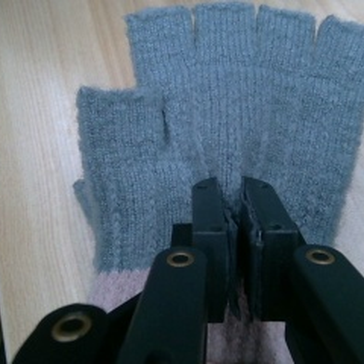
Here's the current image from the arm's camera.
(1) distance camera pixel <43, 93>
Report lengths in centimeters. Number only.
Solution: 20
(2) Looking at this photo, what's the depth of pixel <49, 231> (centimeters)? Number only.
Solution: 17
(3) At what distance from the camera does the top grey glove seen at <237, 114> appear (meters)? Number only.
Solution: 0.10
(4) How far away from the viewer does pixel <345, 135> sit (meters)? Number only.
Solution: 0.09
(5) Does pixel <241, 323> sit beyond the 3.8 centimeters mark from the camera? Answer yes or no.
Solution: yes
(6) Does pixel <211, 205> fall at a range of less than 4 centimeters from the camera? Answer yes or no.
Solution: no
